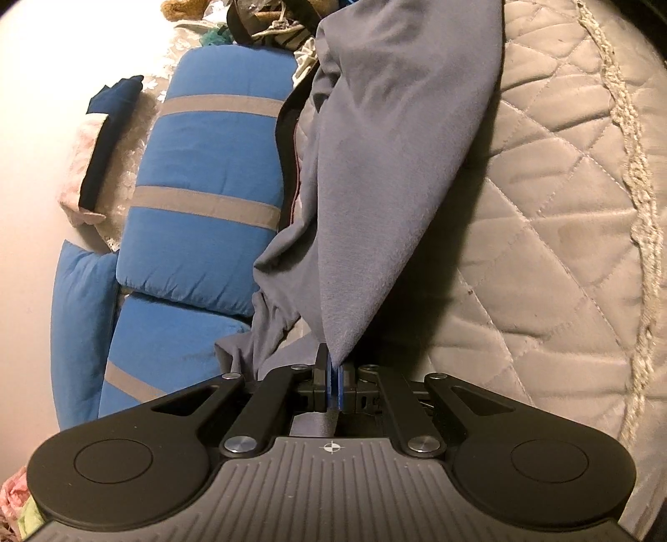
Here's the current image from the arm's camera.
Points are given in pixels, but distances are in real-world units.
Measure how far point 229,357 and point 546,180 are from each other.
50.7 centimeters.

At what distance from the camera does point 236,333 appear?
53.8 centimeters.

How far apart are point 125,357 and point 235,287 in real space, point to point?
28.8 centimeters.

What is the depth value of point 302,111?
50.6 centimeters.

